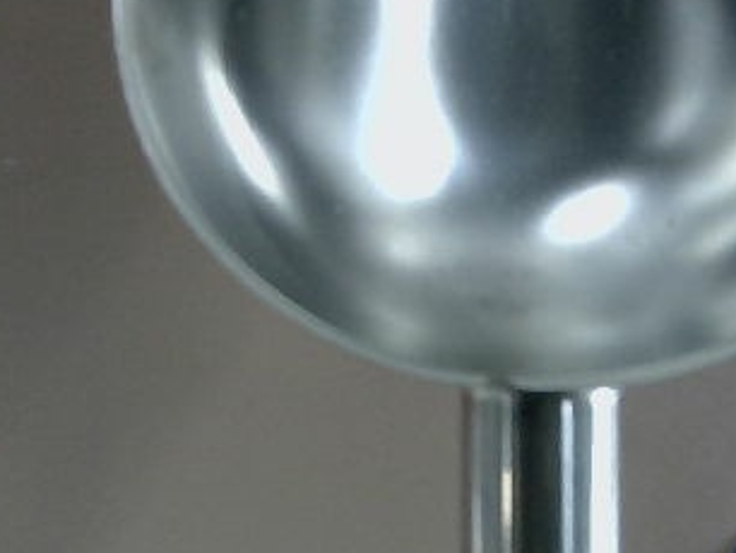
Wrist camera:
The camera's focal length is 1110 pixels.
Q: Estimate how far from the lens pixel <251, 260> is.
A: 0.130 m.
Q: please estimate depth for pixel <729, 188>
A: 0.125 m.
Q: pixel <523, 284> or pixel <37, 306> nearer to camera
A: Pixel <523, 284>.
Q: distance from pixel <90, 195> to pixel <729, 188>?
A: 0.212 m.
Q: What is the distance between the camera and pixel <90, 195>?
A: 0.303 m.
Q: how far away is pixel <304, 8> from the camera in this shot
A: 0.129 m.
